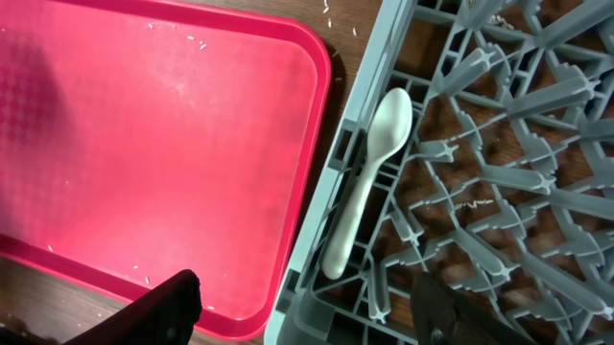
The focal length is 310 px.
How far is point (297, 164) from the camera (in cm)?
28.3
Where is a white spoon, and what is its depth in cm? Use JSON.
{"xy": [369, 182], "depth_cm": 23.6}
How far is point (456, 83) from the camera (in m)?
0.207
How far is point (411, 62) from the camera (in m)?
0.258
